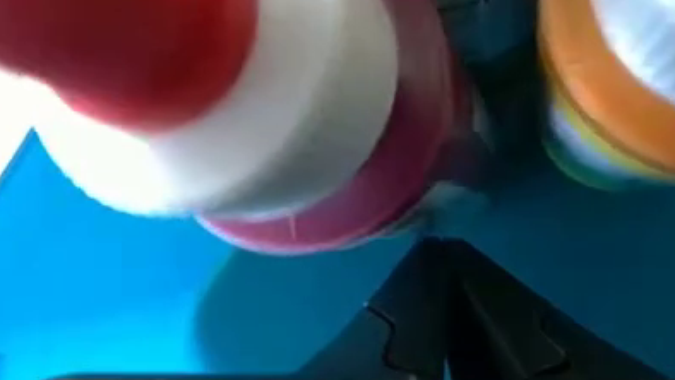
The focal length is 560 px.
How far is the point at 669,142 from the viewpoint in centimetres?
5.9

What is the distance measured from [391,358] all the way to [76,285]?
12.9cm

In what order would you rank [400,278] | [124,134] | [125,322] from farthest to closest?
[125,322]
[400,278]
[124,134]

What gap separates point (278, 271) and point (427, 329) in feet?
0.26

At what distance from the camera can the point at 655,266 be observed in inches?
4.47

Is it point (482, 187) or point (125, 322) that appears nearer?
point (482, 187)

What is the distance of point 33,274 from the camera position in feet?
0.56

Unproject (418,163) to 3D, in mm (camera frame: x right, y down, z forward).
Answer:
(10, -3, 69)

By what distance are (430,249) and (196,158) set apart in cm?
5.5

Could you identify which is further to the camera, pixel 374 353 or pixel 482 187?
pixel 482 187

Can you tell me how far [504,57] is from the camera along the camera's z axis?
0.10m

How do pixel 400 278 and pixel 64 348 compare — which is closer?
pixel 400 278

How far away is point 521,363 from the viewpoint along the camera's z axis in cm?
6.1

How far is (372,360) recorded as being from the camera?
6.2cm

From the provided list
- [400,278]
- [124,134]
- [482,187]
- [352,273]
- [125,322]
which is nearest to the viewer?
[124,134]

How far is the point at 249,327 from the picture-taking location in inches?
5.75

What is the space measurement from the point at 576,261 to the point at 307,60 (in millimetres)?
92

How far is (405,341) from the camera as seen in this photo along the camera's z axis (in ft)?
0.22

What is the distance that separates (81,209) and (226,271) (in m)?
0.05

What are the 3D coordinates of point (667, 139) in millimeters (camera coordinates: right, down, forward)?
(37, -6, 58)

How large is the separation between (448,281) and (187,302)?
8.9cm

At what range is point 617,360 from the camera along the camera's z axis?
60 mm

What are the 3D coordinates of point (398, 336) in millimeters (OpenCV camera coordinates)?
(8, 18, 67)
